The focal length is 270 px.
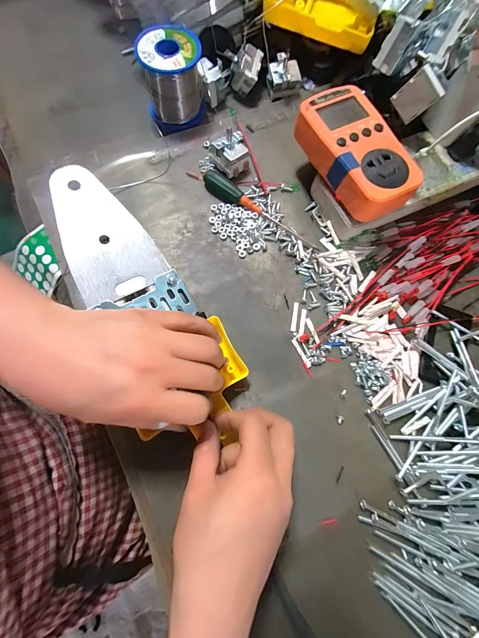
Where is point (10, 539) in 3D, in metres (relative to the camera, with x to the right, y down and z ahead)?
(-0.162, 0.157, 0.195)

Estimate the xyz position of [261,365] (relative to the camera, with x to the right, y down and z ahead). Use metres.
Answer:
(0.021, 0.043, 0.256)

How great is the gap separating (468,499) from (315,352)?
0.555 feet

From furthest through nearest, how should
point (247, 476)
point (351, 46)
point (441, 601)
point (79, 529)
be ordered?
point (351, 46)
point (79, 529)
point (441, 601)
point (247, 476)

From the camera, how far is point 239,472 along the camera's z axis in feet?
0.545

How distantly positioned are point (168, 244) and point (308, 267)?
14.5 cm

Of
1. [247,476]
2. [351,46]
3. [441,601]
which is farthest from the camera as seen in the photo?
[351,46]

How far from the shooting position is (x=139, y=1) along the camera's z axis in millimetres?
291

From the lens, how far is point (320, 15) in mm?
332

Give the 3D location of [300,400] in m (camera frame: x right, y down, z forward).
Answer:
(0.055, 0.074, 0.249)

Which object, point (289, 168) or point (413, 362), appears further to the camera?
point (289, 168)

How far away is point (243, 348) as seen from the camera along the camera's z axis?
25.9 cm

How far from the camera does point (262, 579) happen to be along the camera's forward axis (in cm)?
15.5

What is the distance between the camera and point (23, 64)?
0.349 metres

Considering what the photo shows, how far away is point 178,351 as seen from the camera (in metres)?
0.179

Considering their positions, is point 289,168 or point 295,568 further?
point 289,168

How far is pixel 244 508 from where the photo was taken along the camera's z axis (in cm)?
15.3

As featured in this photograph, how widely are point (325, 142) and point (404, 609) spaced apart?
386mm

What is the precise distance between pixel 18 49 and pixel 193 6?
24.0 cm

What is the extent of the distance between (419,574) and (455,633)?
0.043m

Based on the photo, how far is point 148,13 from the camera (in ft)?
0.992

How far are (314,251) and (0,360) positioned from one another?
0.884 feet

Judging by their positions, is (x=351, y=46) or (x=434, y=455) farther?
(x=351, y=46)
